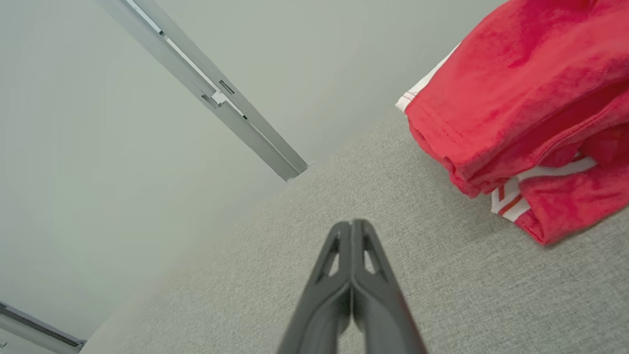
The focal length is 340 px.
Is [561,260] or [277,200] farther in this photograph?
[277,200]

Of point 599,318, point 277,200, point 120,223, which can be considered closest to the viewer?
point 599,318

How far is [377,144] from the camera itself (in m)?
0.386

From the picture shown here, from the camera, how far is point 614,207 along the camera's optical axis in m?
0.163

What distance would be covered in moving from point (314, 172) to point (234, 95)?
1.231 ft

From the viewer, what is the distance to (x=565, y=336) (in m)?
0.145

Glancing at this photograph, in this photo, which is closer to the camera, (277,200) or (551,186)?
(551,186)

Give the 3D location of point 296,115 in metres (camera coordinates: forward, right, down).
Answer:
(0.774, -0.037, -0.133)

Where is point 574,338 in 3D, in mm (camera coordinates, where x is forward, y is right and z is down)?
(141, 119, 74)

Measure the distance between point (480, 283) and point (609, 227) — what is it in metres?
0.071

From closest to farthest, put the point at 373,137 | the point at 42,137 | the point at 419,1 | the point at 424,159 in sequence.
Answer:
1. the point at 424,159
2. the point at 373,137
3. the point at 419,1
4. the point at 42,137

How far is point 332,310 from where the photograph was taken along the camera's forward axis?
71mm

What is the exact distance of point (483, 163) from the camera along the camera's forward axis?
17.0 cm

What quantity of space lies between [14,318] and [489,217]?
1487 millimetres

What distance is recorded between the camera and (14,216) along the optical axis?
932 millimetres

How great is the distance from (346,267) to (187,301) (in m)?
0.403

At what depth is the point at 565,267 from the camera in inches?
6.45

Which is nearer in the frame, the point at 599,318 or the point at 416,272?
the point at 599,318

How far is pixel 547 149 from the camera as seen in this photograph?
166 millimetres

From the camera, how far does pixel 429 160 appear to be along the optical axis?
0.968 ft

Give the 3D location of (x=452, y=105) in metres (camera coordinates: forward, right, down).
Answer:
(0.218, 0.088, -0.045)

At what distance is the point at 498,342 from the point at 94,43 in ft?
2.707

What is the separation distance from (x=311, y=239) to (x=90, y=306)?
3.707ft
